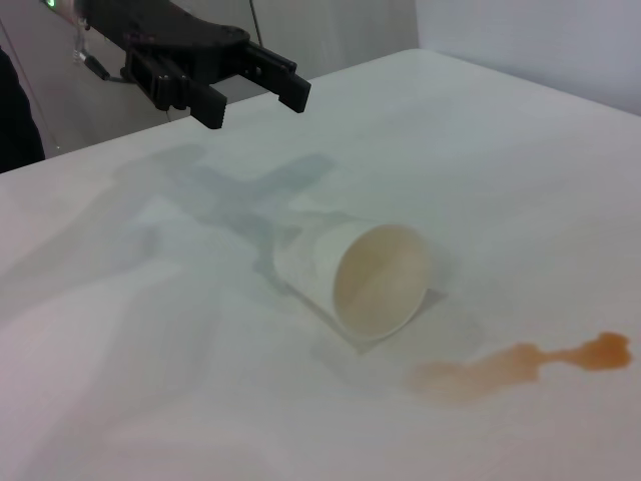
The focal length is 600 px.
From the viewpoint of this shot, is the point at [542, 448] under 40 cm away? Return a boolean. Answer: true
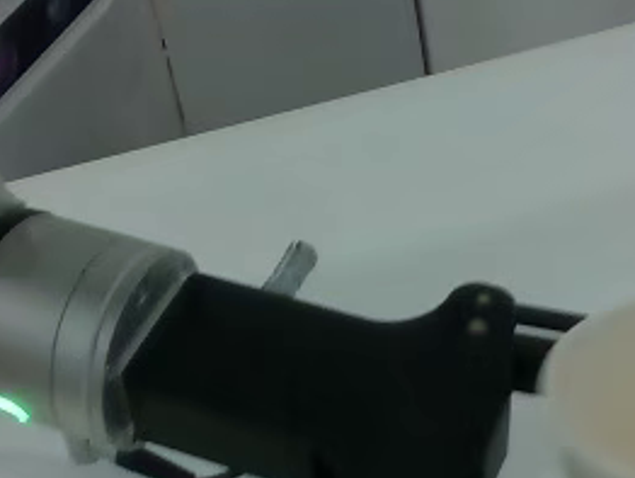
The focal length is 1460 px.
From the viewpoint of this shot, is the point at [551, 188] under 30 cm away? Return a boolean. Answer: false
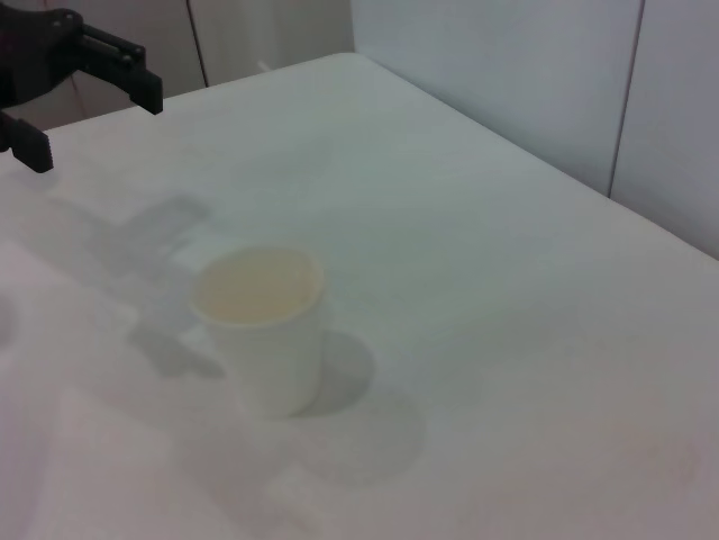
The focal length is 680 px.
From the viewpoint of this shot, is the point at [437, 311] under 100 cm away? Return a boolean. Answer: true
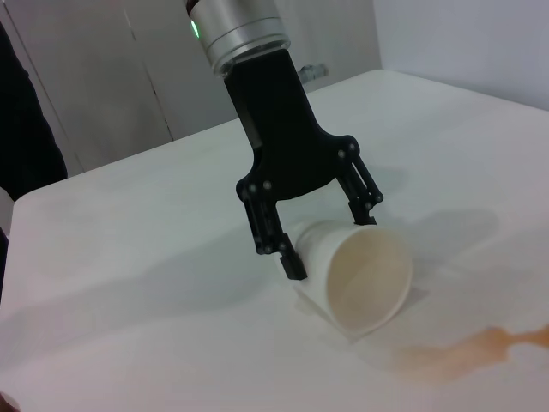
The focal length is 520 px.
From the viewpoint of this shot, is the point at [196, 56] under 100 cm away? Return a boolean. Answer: false
